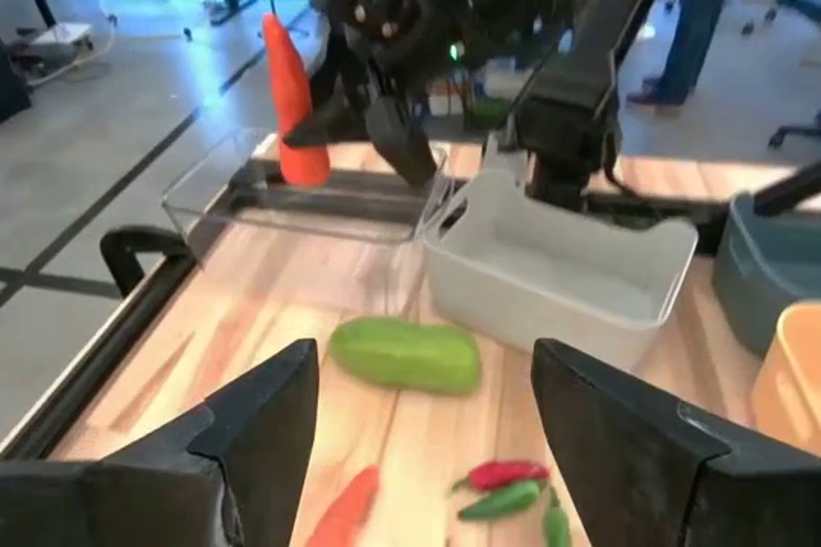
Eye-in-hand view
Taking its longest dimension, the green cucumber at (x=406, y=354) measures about 12 cm.
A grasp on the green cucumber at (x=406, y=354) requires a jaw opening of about 5 cm.
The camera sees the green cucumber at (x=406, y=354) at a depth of 37 cm.
